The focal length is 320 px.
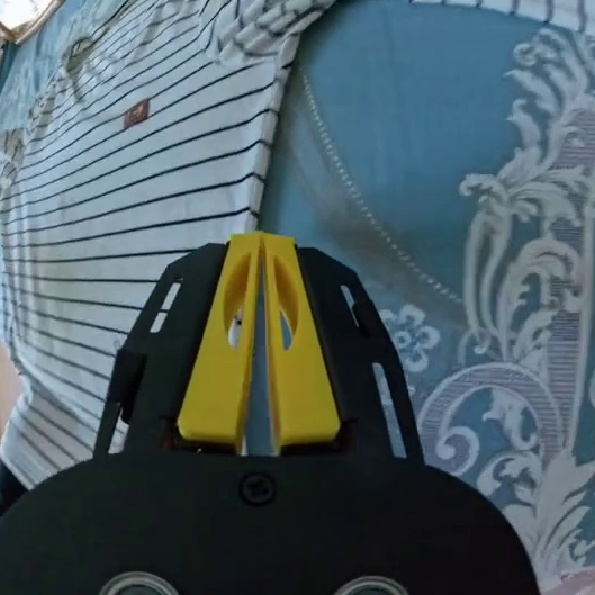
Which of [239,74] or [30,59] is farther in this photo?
[30,59]

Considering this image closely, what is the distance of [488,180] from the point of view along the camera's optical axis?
163mm

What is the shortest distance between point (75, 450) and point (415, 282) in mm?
420

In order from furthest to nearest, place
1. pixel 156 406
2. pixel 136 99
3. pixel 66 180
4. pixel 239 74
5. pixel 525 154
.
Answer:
1. pixel 66 180
2. pixel 136 99
3. pixel 239 74
4. pixel 525 154
5. pixel 156 406

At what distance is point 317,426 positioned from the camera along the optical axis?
6.7 cm

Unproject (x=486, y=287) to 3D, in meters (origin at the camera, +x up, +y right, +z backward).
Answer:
(0.003, 0.109, -0.167)

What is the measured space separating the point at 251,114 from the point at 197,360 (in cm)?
21.8

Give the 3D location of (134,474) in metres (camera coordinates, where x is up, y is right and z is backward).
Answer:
(-0.033, -0.028, -0.048)

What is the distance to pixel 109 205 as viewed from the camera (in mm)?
293

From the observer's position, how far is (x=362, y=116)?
19.3cm

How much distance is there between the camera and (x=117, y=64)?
11.96 inches

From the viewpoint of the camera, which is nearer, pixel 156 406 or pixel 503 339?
pixel 156 406

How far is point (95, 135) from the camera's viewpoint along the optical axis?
31.4 centimetres

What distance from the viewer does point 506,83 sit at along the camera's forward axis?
0.15 metres

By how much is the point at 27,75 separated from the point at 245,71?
81.7cm

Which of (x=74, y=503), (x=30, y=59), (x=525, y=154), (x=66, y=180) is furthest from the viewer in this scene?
(x=30, y=59)

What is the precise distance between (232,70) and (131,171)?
0.488ft

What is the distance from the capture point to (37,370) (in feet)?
1.17

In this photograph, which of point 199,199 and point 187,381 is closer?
point 187,381

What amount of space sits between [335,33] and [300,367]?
0.26 meters

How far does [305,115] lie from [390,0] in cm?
12.7

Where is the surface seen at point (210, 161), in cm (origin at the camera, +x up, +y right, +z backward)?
(11.2, -7.0, -23.7)

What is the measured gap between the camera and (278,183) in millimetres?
219
